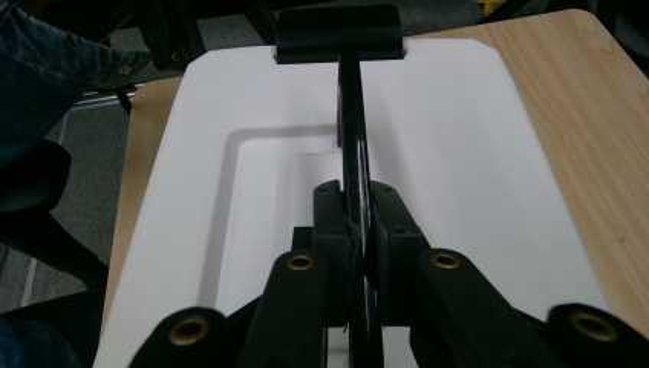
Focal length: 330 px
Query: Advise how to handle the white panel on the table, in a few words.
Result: Lift it gently by its edges.
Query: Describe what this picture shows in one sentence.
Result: Black gripper fingers close around a thin black bar with a wider crosspiece at its end, above a white panel with a recessed area on a light wooden table.
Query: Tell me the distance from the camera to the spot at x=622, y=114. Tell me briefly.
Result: 35.3cm.
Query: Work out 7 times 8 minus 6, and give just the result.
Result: 50
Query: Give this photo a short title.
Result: Gripper Over a White Panel
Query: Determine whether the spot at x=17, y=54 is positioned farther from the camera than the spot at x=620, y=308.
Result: No.
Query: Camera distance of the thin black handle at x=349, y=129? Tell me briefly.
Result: Roughly 11.0cm.
